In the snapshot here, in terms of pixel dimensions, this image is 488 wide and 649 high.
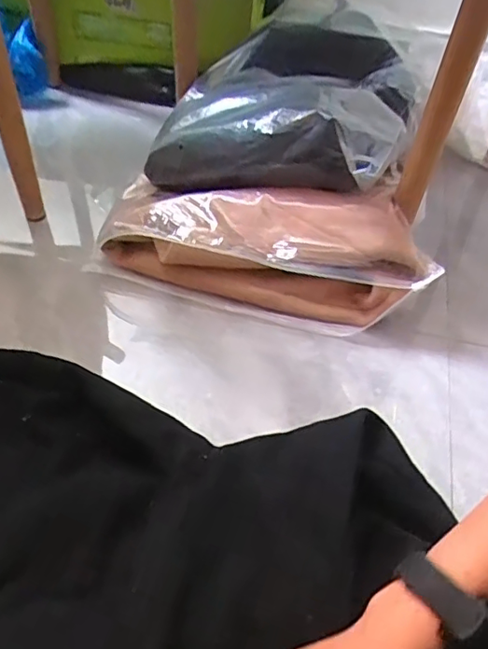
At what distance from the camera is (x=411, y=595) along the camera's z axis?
317 millimetres

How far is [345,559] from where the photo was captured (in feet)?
1.465

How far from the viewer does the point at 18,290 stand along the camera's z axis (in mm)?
645

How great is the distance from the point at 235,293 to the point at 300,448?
22.3 cm

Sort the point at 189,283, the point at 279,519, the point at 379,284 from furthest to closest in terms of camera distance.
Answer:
the point at 189,283 → the point at 379,284 → the point at 279,519

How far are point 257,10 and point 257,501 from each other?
0.733 meters

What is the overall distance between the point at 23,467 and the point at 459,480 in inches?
15.82

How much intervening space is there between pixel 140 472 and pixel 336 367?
243 millimetres

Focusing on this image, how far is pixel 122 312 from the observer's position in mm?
631

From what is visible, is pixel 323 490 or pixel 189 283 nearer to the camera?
pixel 323 490

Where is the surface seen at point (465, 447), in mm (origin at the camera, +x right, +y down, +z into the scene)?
(221, 123, 558)

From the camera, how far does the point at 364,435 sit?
18.71 inches

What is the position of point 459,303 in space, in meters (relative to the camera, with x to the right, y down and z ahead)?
(0.262, -0.026, 0.677)

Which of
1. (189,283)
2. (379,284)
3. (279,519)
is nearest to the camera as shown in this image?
(279,519)

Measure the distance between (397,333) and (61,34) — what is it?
0.700 m

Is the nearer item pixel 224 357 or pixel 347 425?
pixel 347 425

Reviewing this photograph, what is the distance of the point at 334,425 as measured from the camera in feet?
1.573

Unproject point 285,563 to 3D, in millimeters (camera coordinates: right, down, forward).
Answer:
(33, 191, 446)

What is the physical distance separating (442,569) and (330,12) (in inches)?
28.20

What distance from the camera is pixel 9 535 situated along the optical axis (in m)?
0.461

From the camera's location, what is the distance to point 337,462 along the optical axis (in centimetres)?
47.2

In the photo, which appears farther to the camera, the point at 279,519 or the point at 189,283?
the point at 189,283

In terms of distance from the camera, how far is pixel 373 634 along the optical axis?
0.318 metres
